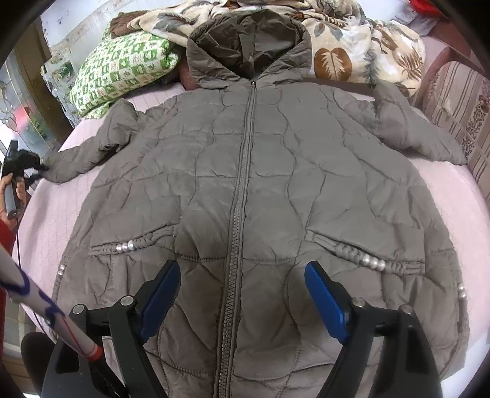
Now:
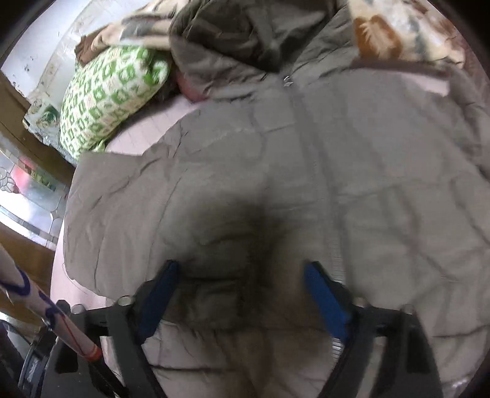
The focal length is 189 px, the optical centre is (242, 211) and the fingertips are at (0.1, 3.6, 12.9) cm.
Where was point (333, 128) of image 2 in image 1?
[267, 108]
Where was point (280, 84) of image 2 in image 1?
[247, 85]
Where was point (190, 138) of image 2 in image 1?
[181, 104]
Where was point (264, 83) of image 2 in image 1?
[237, 82]
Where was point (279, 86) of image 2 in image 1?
[246, 85]
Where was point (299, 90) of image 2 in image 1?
[256, 89]
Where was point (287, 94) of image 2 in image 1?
[248, 90]
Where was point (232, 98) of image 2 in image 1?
[213, 88]
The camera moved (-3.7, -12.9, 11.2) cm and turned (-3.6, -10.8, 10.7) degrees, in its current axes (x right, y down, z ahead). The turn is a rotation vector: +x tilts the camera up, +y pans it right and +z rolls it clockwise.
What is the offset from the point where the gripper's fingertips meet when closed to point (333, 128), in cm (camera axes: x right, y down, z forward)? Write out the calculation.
Match in image 1: (267, 108)
Lens distortion: too large to triangulate
Depth by eye ~ 17.7 cm
Right of the camera ~ 10.1 cm
Down from the camera ~ -9.1 cm
Offset = (right, down, depth) - fingertips = (10.1, -9.1, 17.7) - (0.1, 3.6, 12.9) = (10.0, -12.7, 4.8) cm
If I closed now, would that point be between the fingertips? no
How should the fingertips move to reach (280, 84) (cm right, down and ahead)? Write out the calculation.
Match in image 1: (247, 85)
Lens distortion: too large to triangulate
Depth by eye ~ 24.0 cm
Right of the camera ~ 5.8 cm
Down from the camera ~ -19.5 cm
Offset = (right, down, depth) - fingertips = (5.8, -19.5, 24.0) - (0.1, 3.6, 12.9) = (5.7, -23.1, 11.1) cm
If I closed now, would that point be between the fingertips? no
